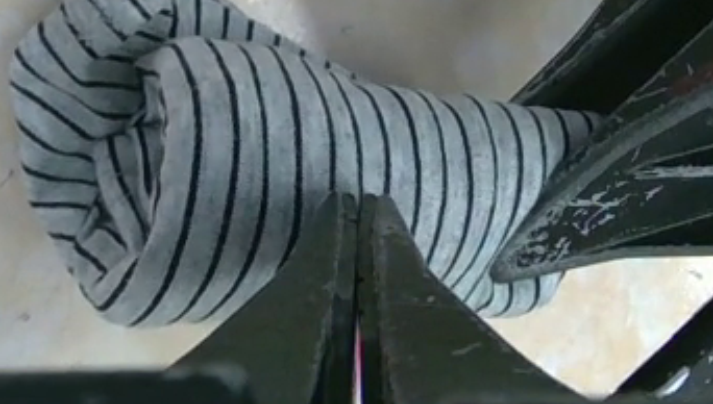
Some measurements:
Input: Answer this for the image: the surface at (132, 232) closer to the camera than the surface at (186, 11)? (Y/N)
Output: Y
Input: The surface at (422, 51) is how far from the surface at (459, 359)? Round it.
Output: 14 cm
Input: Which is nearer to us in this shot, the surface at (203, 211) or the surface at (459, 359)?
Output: the surface at (459, 359)
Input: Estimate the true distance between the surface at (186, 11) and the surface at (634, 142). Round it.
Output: 9 cm
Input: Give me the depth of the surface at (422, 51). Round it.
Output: 22 cm
